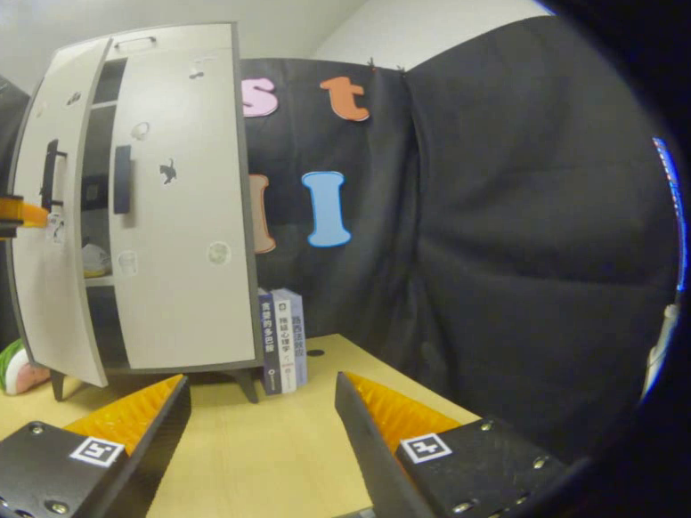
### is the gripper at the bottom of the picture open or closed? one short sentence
the gripper is open.

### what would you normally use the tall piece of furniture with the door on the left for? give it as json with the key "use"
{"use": "storing things"}

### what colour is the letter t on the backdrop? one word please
orange

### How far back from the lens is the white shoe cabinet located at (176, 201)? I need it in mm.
428 mm

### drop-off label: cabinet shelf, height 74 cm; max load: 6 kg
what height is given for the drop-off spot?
74 cm

